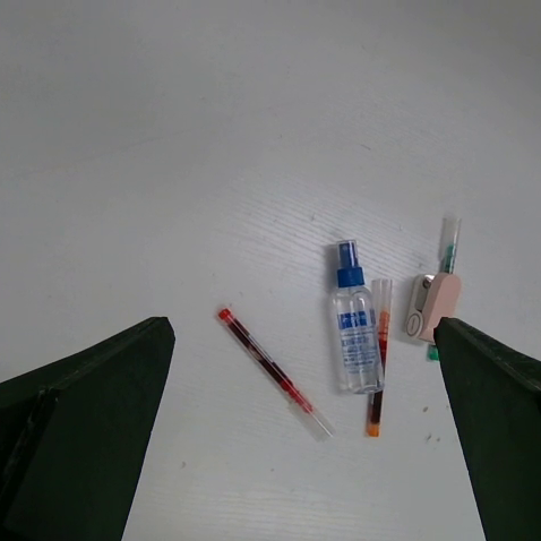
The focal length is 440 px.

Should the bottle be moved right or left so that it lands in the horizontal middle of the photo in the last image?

left

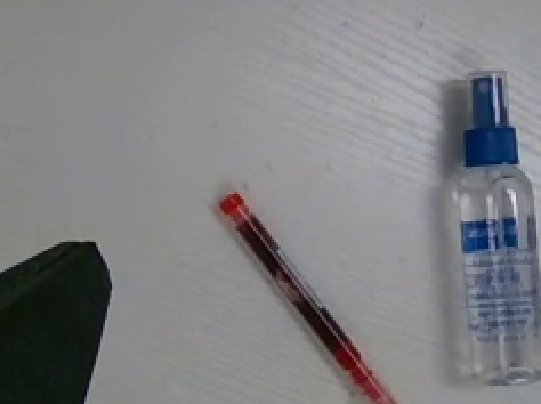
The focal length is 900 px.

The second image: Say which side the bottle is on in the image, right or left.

right

